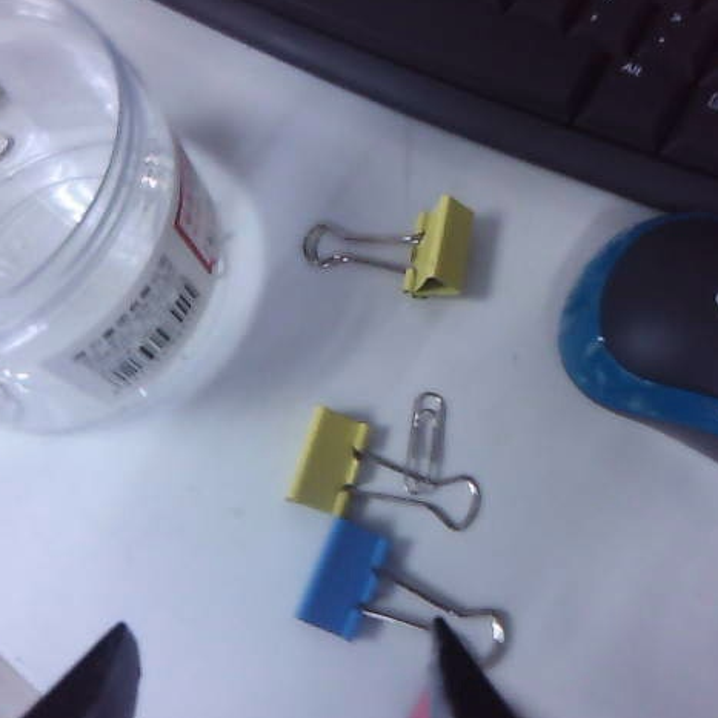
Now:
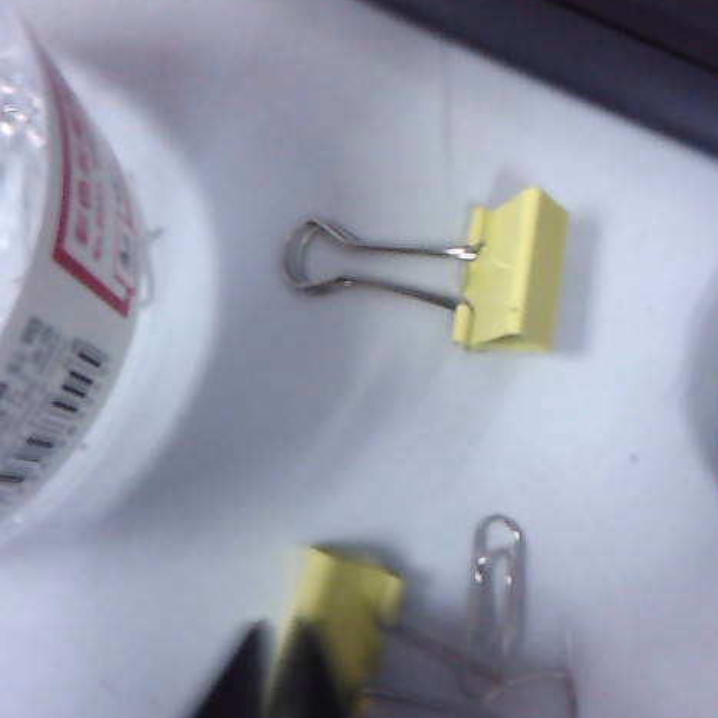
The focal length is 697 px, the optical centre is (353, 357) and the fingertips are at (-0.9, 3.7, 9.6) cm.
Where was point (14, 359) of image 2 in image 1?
[154, 275]
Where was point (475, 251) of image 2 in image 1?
[419, 238]
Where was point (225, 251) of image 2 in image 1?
[269, 244]
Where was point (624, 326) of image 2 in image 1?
[512, 280]
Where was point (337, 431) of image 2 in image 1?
[333, 345]
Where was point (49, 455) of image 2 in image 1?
[166, 346]
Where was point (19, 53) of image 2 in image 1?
[164, 140]
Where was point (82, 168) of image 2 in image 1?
[189, 187]
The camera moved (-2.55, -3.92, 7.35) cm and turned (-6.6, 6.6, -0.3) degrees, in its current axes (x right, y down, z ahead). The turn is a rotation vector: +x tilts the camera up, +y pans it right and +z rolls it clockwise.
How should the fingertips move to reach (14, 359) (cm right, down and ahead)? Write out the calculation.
Match in image 1: (154, 275)
Lens distortion: small
With the camera's turn undone = (154, 275) rotated by (6.6, -6.6, 0.3) degrees = (59, 185)
Shift in y = 185 − 359 = -174 px
Pixels from centre = 185 − 357 = -172 px
Depth = (focal length × move down − pixels from centre × move ahead) ÷ shift = (697 × (-3.92) − (-172) × 7.35) ÷ (-174) = (-2732.24 − (-1264.2)) ÷ (-174) = -1468.04 ÷ (-174) = 8.4 cm
Right of the camera = (x − centre x) × depth ÷ focal length = (14 − 353) × 8.4 ÷ 697 = -4.1 cm
Down from the camera = (y − centre y) × depth ÷ focal length = (359 − 357) × 8.4 ÷ 697 = 0.0 cm
From the fingertips = (right, down, depth) − fingertips = (-4.1, 0.0, 8.4) − (-0.9, 3.7, 9.6) = (-3.2, -3.7, -1.2) cm
If I closed now, would that point be between the fingertips? no
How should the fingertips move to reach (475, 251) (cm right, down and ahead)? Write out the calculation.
Match in image 1: (419, 238)
Lens distortion: small
With the camera's turn undone = (419, 238) rotated by (6.6, -6.6, 0.3) degrees = (340, 154)
Shift in x = 340 − 475 = -135 px
Pixels from centre = 340 − 353 = -13 px
Depth = (focal length × move right − pixels from centre × move ahead) ÷ shift = (697 × (-2.55) − (-13) × 7.35) ÷ (-135) = (-1777.35 − (-95.55)) ÷ (-135) = -1681.8 ÷ (-135) = 12.5 cm
Right of the camera = (x − centre x) × depth ÷ focal length = (475 − 353) × 12.5 ÷ 697 = 2.2 cm
Down from the camera = (y − centre y) × depth ÷ focal length = (251 − 357) × 12.5 ÷ 697 = -1.9 cm
From the fingertips = (right, down, depth) − fingertips = (2.2, -1.9, 12.5) − (-0.9, 3.7, 9.6) = (3.1, -5.6, 2.9) cm
If I closed now, would that point be between the fingertips? no
